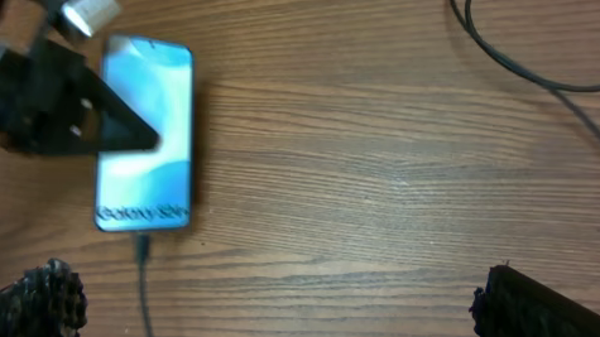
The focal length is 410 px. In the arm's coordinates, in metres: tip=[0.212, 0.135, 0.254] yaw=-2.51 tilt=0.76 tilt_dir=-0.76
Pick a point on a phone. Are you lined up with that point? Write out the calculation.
Phone: at (143, 176)
Spot straight below the gripper: (341, 274)
Gap right in the image: about -0.149 m
Gap up in the image: about 0.073 m
Image right, in the arm's axes = (cos(yaw), sin(yaw)) = (cos(-2.51), sin(-2.51)) = (-0.807, -0.590)
Image up, in the arm's axes = (-sin(yaw), cos(yaw)) = (0.590, -0.807)
Move = gap right * image right + gap up * image up = -0.149 * (-0.807, -0.590) + 0.073 * (0.590, -0.807) = (0.163, 0.029) m
Goal = tip + move = (0.212, 0.135) + (0.163, 0.029) = (0.375, 0.164) m
Length of the move = sqrt(0.163^2 + 0.029^2) = 0.166 m
Lined up (within 0.02 m)? 0.166 >= 0.02, so no
